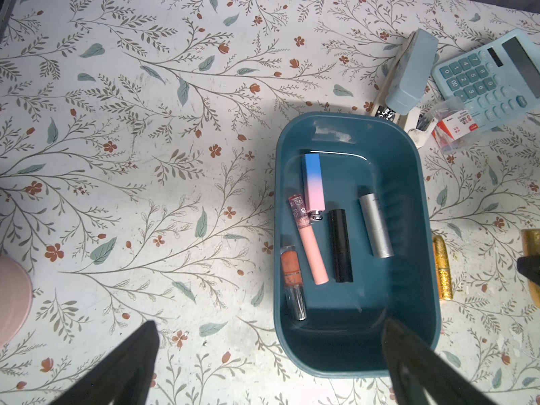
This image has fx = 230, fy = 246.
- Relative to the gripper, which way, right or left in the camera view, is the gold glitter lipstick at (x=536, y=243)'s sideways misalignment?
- right
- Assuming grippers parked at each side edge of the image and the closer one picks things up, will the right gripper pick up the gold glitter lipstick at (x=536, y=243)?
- yes
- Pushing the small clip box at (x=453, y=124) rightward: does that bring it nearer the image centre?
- no
